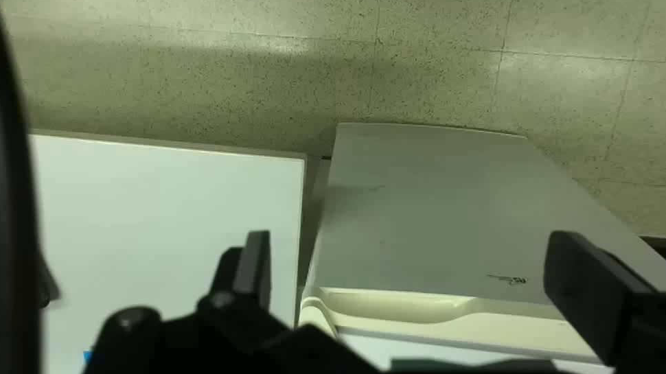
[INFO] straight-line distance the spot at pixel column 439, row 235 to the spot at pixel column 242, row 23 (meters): 0.88
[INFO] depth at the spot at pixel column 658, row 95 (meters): 1.32
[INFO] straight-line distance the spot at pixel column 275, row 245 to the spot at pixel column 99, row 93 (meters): 1.00
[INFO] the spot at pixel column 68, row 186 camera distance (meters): 0.69
